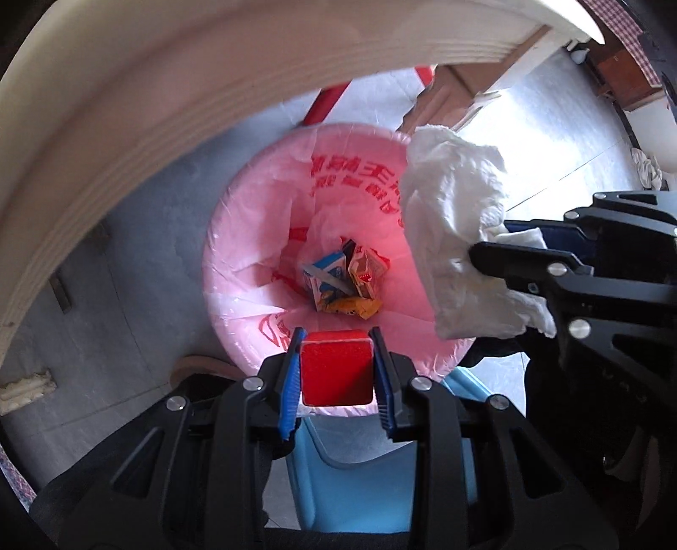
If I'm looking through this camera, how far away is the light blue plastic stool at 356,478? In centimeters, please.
25.4 cm
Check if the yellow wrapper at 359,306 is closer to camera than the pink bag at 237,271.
no
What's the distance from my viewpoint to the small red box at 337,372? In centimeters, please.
9.6 cm
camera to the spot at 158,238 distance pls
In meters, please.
0.433 m
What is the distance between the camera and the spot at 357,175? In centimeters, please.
28.2 cm
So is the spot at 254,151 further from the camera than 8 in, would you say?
yes
